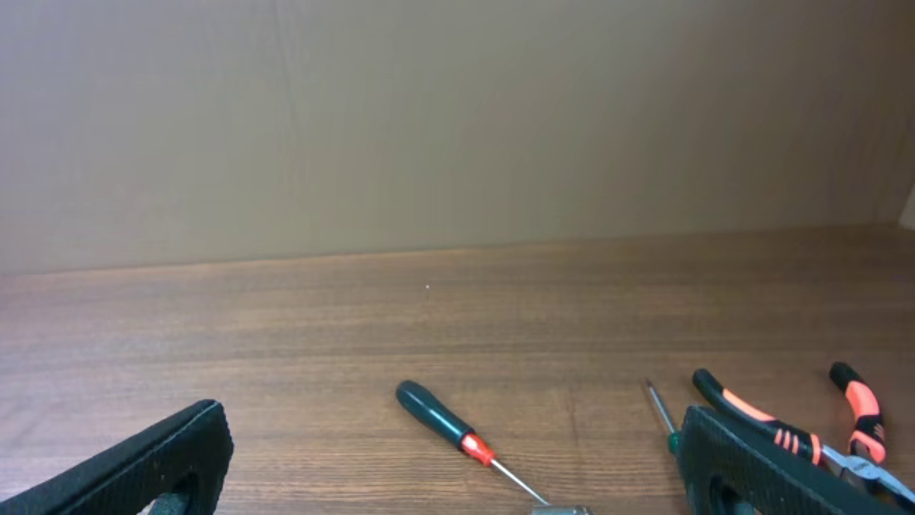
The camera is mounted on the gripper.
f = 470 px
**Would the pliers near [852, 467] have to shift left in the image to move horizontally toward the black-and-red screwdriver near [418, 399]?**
yes

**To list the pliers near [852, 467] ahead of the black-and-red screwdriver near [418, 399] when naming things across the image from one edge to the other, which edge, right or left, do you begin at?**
right

